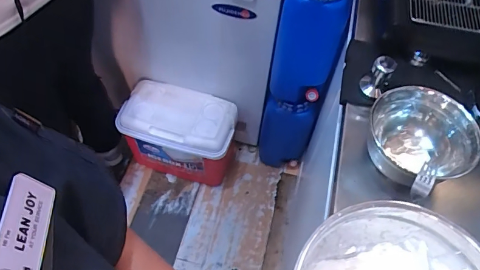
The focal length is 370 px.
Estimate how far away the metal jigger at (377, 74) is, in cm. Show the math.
Endpoints: (392, 58), (364, 94)
Physical size ≈ 8.8 cm
Apparent size = sqrt((392 - 364)^2 + (94 - 58)^2) = 46 px
Distance from the camera = focal length * physical size / apparent size = 370 * 8.8 / 46 = 70.8 cm
